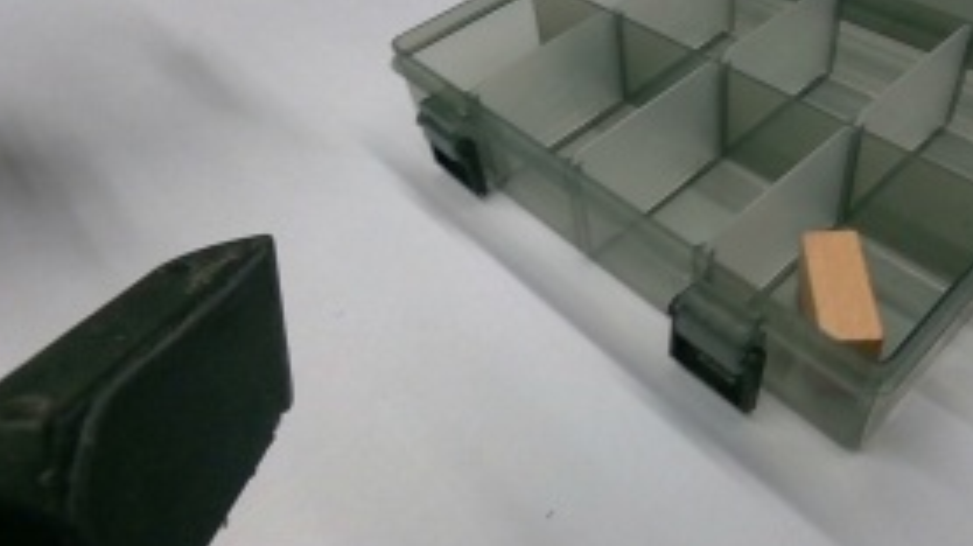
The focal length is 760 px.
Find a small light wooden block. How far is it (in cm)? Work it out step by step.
Location: (838, 299)
Edge pixels: (803, 294), (873, 294)
Apparent span = 873 - 803 = 70 px
True span ≈ 1.7 cm
Distance from the camera = focal length · true span / apparent span = 760 · 1.7 / 70 = 18.5 cm
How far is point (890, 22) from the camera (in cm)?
26.0
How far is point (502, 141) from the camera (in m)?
0.23
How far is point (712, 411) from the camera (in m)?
0.20
